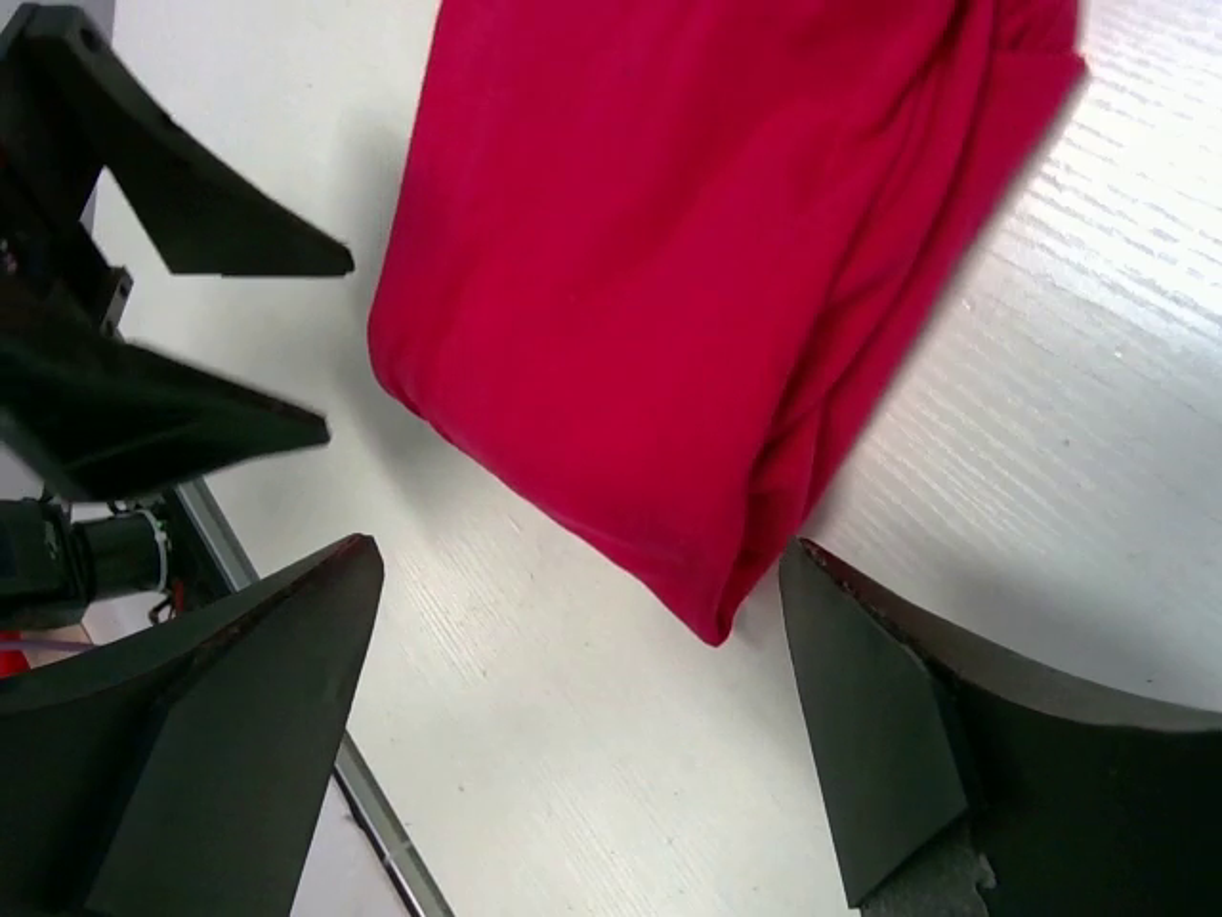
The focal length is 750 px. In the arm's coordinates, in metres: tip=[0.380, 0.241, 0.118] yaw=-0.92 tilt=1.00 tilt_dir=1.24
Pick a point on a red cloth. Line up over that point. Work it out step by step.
Red cloth: pixel (684, 220)
Spot straight below the gripper: (787, 505)
Gap right in the picture ≈ -0.030 m
Gap up in the picture ≈ 0.082 m
Picture right, in the arm's axes = (cos(yaw), sin(yaw)) = (cos(-0.92), sin(-0.92)) = (0.606, -0.796)
Picture up, in the arm's axes = (-sin(yaw), cos(yaw)) = (0.796, 0.606)
Move = gap right × picture right + gap up × picture up = -0.030 × (0.606, -0.796) + 0.082 × (0.796, 0.606) = (0.047, 0.074) m
Goal = tip + move = (0.380, 0.241) + (0.047, 0.074) = (0.427, 0.315) m
Length of the move = √(0.047² + 0.074²) = 0.088 m
Lined up to begin with (within 0.02 m)? 0.088 ≥ 0.02, so no
